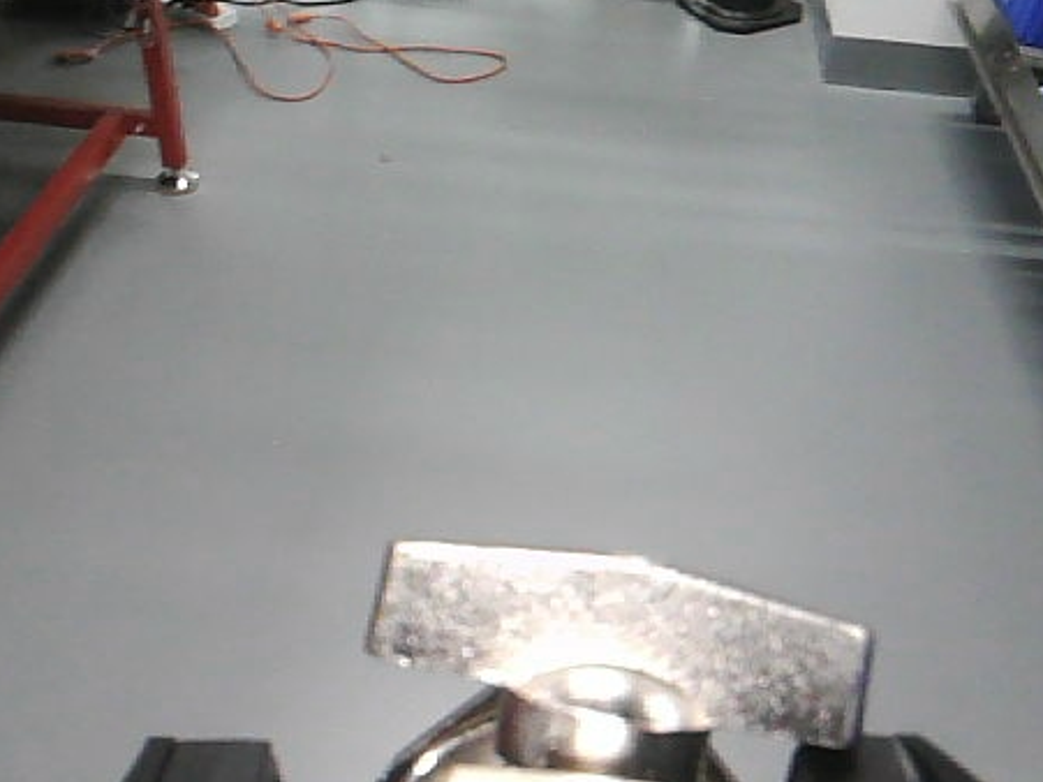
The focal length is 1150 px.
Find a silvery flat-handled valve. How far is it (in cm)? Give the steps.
Location: (607, 639)
Endpoints: (374, 617), (863, 693)
Size in pixels = √((863 - 374)² + (693 - 617)²) = 495 px
Physical size ≈ 4.8 cm
Depth = focal length · physical size / size in pixels = 1150 · 4.8 / 495 = 11.2 cm
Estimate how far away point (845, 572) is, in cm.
164.3
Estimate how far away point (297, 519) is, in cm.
163.8
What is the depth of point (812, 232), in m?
2.281
